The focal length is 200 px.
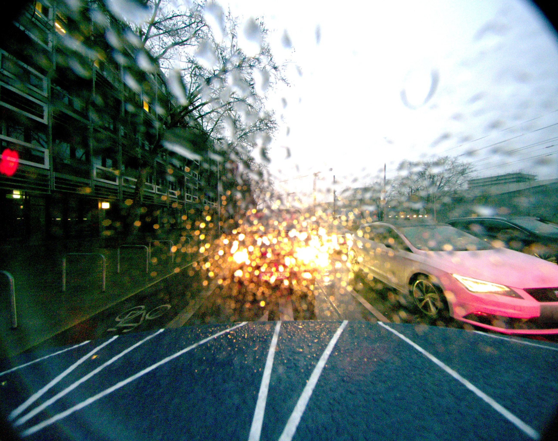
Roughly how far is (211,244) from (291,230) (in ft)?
34.8

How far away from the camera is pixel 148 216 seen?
76.2 ft

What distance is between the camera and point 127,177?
728 inches

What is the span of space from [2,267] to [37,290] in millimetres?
4322

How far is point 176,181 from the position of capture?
26.0 metres

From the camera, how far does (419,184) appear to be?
56415 mm

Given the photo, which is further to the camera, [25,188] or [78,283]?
[25,188]

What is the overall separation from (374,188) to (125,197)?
72376mm

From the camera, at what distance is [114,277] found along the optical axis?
589 centimetres

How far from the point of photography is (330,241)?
32.0 feet

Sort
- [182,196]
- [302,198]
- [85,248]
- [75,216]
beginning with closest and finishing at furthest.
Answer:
[85,248]
[75,216]
[182,196]
[302,198]

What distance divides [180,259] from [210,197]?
3728cm

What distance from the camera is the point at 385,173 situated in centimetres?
1745

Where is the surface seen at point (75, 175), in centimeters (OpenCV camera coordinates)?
(-1412, -323, 1351)

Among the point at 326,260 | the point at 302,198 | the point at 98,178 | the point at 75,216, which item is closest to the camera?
the point at 326,260

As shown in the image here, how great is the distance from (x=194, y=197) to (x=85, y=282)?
31.4 meters

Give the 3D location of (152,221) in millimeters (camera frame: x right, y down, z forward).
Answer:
(-15142, -120, 23257)

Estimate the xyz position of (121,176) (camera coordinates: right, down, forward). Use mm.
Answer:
(-13207, -3822, 16337)

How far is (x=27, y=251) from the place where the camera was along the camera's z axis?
10.0 m

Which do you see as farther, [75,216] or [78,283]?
[75,216]

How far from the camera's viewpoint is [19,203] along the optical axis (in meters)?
14.5

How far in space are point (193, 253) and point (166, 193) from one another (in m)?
16.6

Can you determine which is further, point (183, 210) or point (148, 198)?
point (183, 210)
